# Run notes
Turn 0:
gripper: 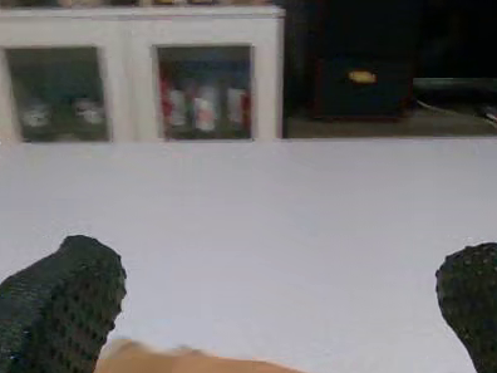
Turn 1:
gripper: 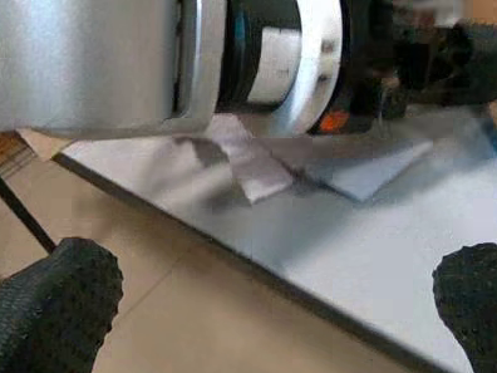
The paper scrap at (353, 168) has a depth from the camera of 20.9 centimeters.
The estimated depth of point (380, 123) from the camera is 22.3 centimeters.
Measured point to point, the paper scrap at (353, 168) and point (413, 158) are 2.4 centimeters apart.
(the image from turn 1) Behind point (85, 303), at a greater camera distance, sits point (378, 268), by 8.9 centimeters.
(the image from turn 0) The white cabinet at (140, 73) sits 112.7 centimeters from the camera.
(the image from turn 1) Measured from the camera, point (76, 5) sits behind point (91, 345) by 4.1 centimeters.
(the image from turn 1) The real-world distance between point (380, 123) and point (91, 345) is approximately 17.1 centimeters.
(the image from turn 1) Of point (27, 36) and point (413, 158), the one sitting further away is point (413, 158).
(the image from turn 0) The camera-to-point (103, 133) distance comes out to 119.6 centimeters.
